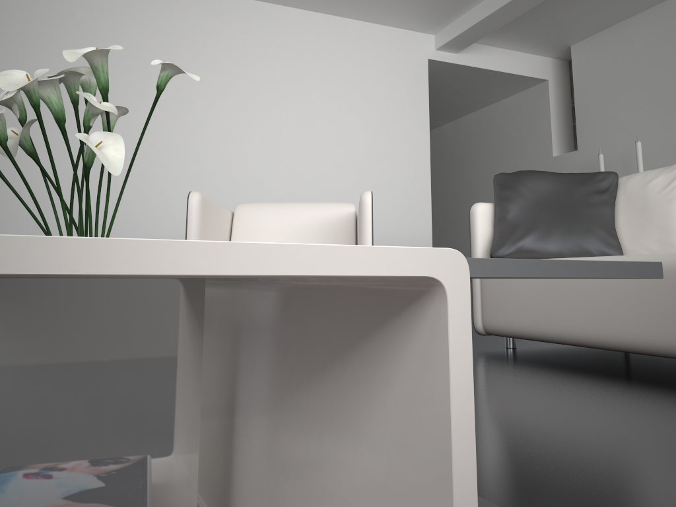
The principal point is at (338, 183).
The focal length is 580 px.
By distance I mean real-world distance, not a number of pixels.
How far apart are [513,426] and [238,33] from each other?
12.8ft

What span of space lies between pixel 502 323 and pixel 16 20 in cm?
363

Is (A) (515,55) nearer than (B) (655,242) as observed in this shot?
No

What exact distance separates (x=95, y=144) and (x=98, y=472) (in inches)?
31.0

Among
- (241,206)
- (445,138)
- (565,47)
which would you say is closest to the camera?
(241,206)

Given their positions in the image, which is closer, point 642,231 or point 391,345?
point 391,345

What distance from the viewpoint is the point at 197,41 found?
4.40 metres

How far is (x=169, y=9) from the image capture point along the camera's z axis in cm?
436

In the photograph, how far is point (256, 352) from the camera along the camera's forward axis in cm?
60

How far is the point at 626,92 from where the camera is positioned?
4929 mm

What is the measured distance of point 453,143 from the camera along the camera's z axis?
7244 millimetres

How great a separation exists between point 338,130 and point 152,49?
61.5 inches

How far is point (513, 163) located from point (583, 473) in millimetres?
5525

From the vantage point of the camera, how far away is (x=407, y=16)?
4922mm

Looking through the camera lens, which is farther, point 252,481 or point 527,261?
point 252,481

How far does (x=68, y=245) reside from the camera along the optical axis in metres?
0.24

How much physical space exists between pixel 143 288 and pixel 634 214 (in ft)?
7.95

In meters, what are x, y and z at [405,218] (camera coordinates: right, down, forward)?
(0.57, 0.30, 4.90)

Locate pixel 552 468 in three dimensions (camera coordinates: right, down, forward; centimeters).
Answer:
(34, 46, 93)

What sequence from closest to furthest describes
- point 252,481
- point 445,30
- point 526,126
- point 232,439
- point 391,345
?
point 391,345 < point 252,481 < point 232,439 < point 445,30 < point 526,126

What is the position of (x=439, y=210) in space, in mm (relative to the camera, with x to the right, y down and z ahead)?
(1301, 338, 7414)

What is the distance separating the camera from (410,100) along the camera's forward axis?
5.09 meters

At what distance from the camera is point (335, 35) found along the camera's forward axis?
4890mm
